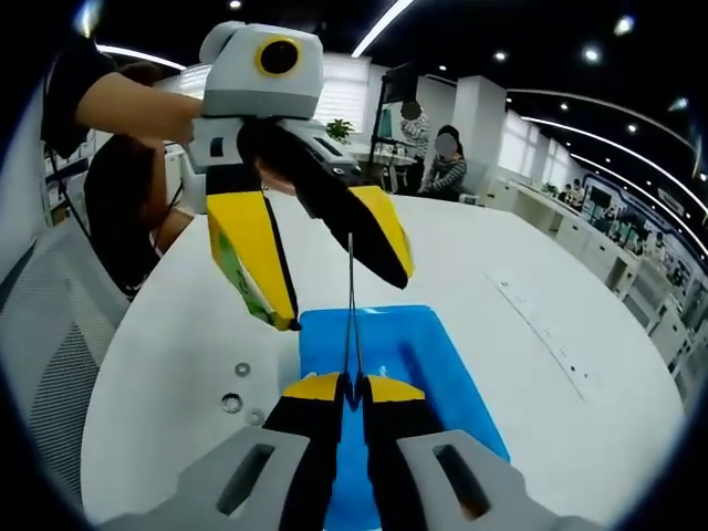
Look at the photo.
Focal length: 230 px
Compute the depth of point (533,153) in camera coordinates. 388cm
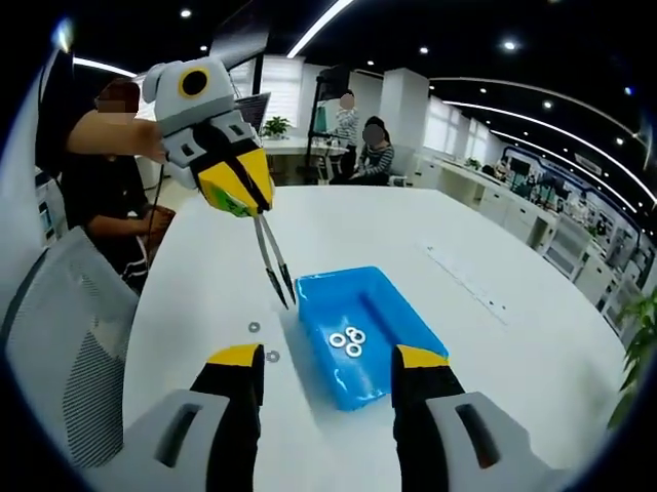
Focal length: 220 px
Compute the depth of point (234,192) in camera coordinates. 12cm
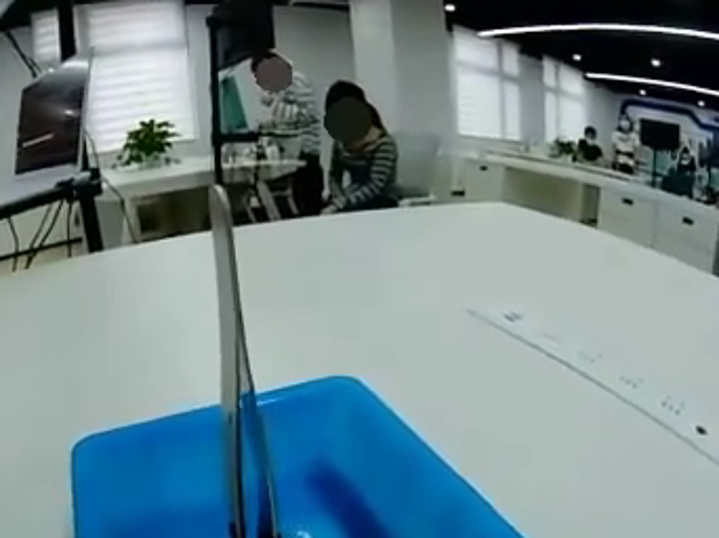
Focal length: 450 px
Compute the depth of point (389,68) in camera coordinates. 396cm
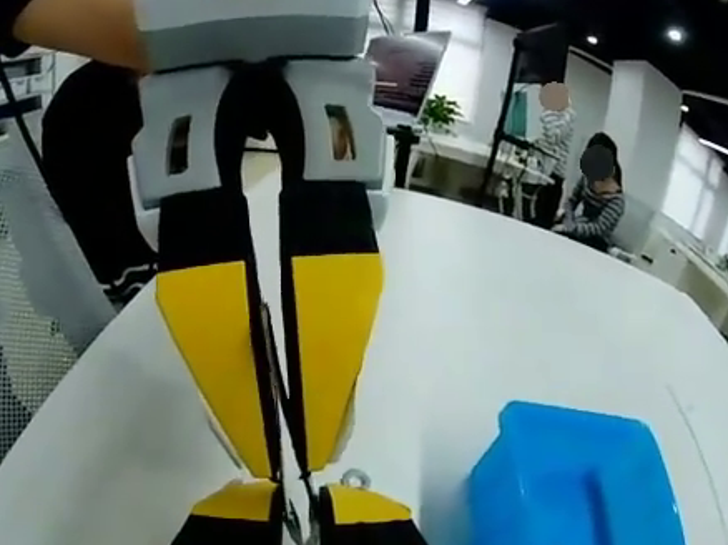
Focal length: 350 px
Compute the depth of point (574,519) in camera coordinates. 14cm
